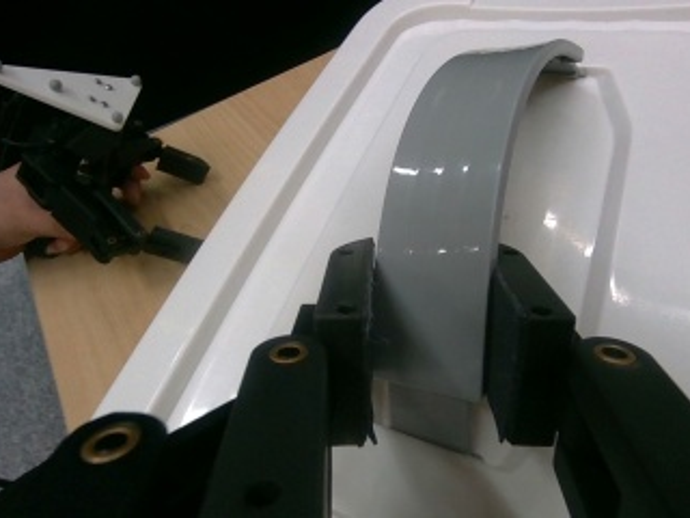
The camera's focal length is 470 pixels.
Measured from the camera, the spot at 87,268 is thirty-nine centimetres away.
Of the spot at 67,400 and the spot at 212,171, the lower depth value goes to the spot at 67,400.
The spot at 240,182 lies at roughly forty-three centimetres from the camera.
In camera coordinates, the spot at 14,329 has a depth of one hundred twenty-three centimetres.
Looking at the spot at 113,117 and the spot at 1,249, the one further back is the spot at 1,249.
